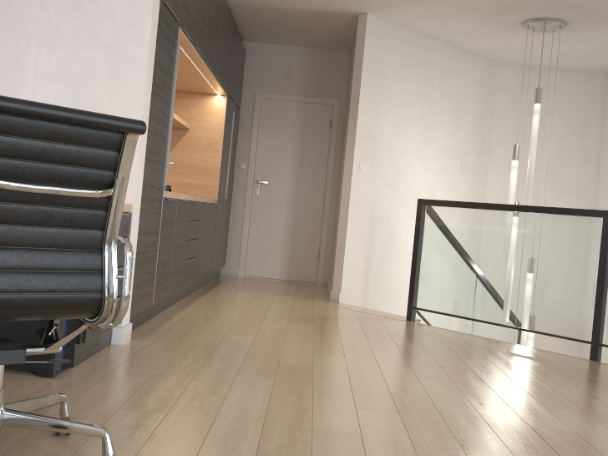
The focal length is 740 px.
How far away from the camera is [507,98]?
843cm

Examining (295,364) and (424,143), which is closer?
(295,364)

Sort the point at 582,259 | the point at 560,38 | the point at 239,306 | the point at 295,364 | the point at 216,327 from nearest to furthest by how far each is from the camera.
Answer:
the point at 295,364 → the point at 216,327 → the point at 582,259 → the point at 239,306 → the point at 560,38

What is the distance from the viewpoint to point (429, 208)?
19.7 ft

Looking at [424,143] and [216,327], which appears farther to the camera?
[424,143]

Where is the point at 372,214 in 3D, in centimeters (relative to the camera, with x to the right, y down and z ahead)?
(65, -13, 711)

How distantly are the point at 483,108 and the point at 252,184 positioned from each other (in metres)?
2.73

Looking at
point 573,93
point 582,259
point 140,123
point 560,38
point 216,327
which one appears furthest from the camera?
point 573,93

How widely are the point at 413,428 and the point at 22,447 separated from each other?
143 centimetres

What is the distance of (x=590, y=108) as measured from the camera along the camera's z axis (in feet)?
27.6

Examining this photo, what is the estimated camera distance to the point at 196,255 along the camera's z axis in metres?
6.28

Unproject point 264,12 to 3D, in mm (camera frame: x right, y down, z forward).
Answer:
(-386, -2091, 7156)

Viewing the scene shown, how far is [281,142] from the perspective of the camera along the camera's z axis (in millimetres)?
8470

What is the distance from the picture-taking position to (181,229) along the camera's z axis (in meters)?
5.43

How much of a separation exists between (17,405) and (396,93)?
224 inches

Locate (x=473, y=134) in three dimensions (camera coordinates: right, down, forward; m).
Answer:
(1.86, -1.03, 8.18)

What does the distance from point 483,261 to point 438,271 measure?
1.36 feet

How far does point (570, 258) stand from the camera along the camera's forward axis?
16.9 feet

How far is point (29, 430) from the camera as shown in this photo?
7.83ft

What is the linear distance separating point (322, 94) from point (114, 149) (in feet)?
21.8

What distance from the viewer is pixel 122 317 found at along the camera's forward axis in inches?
83.2

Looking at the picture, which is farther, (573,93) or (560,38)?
(573,93)

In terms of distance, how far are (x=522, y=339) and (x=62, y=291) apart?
5575 mm
